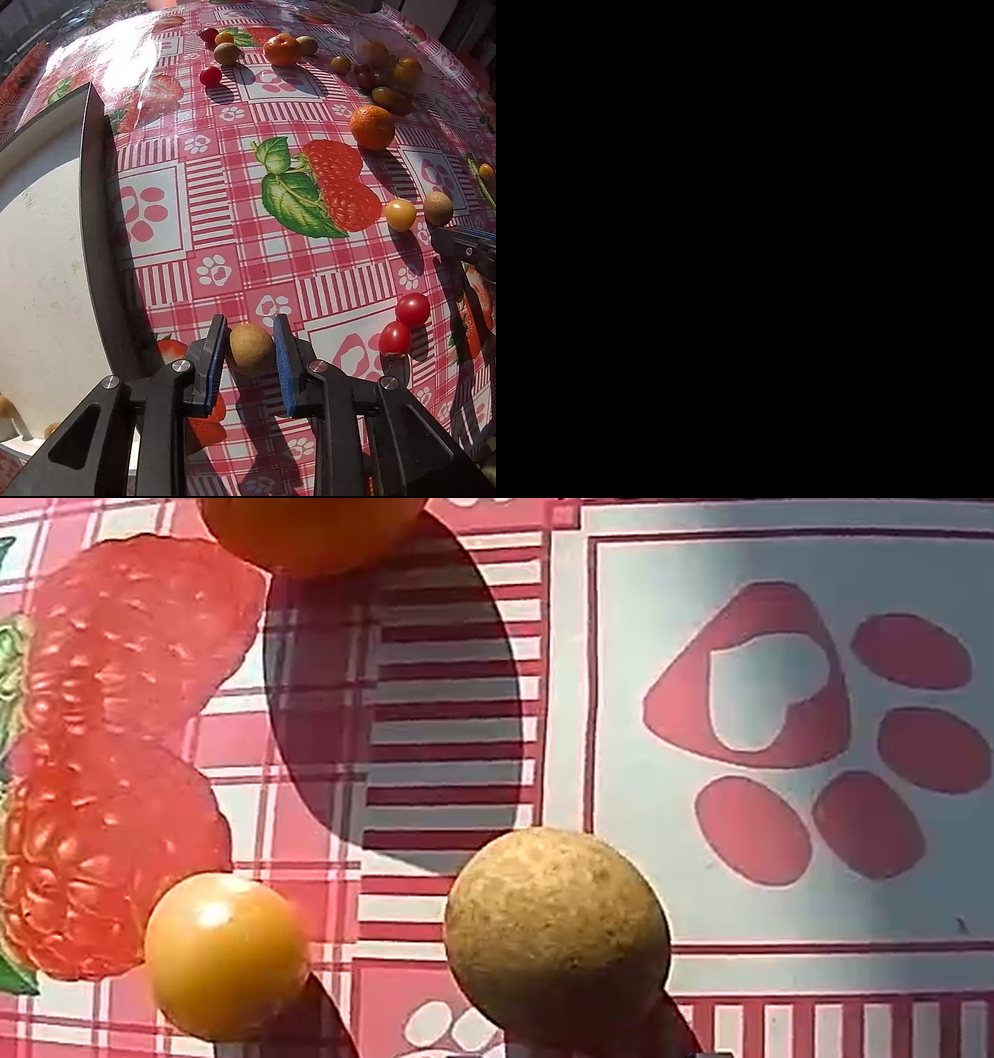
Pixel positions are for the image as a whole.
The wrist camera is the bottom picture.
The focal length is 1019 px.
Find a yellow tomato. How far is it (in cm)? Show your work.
Location: (229, 955)
Edge pixels: (221, 1044), (233, 873)
Apparent size = √((233 − 221)² + (1044 − 873)²) = 171 px
Real size ≈ 2.2 cm
Depth = focal length × real size ÷ apparent size = 1019 × 2.2 ÷ 171 = 13.1 cm
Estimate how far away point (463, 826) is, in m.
0.141
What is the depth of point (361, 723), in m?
0.147
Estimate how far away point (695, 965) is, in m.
0.134
